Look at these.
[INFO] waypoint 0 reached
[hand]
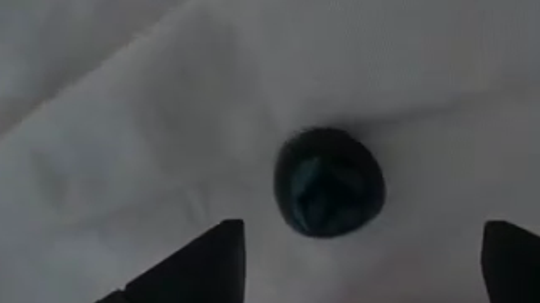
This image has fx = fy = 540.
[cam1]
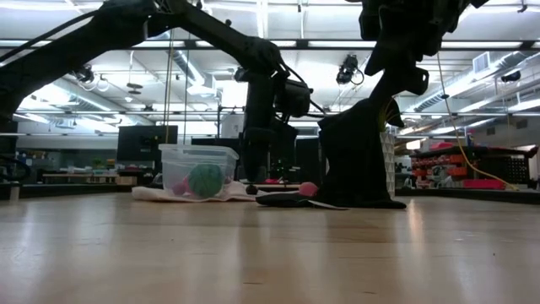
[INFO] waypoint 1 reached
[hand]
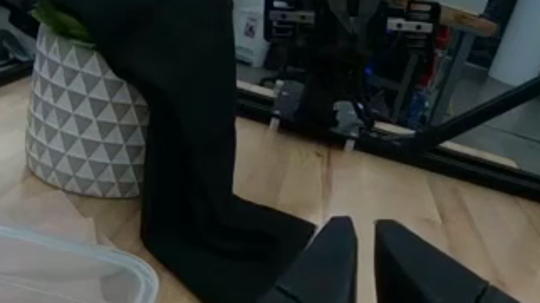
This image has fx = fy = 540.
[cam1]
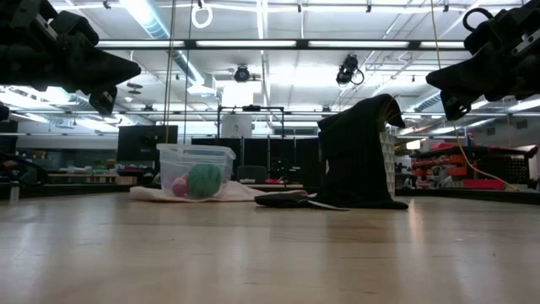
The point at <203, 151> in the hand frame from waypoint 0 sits 0.133 metres from the camera.
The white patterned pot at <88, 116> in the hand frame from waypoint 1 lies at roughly 0.448 metres from the camera.
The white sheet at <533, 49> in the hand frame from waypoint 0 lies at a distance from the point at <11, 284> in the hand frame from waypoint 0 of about 0.147 metres.
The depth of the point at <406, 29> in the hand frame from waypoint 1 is 0.569 metres.
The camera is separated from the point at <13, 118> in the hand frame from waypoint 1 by 0.595 metres.
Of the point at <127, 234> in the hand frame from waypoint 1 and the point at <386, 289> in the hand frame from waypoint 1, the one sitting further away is the point at <127, 234> in the hand frame from waypoint 1.
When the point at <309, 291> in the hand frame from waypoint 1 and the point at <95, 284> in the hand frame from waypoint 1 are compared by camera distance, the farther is the point at <95, 284> in the hand frame from waypoint 1.
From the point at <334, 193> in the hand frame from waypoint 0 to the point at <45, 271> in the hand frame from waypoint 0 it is 0.085 metres.
